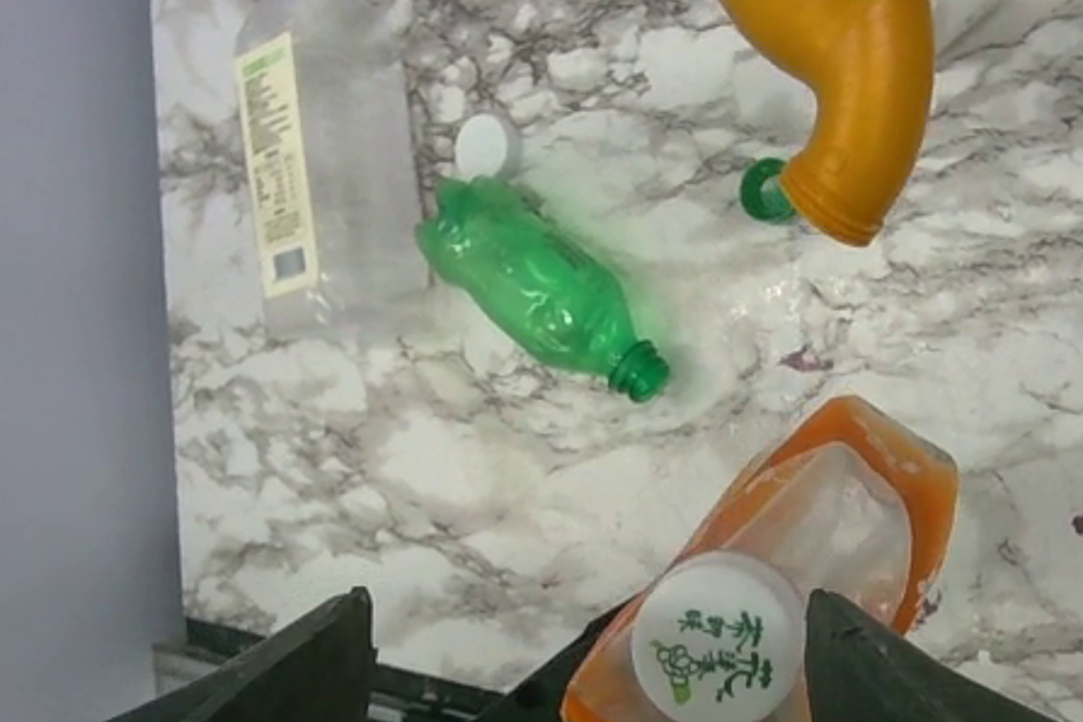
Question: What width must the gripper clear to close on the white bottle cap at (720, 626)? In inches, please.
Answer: approximately 1.2in

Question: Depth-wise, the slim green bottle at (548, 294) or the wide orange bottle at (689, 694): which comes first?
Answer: the wide orange bottle

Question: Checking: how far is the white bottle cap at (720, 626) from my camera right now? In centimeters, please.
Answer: approximately 16.1cm

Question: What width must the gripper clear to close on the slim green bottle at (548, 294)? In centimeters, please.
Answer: approximately 5.6cm

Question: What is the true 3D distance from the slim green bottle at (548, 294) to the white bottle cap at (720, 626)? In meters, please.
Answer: approximately 0.350m

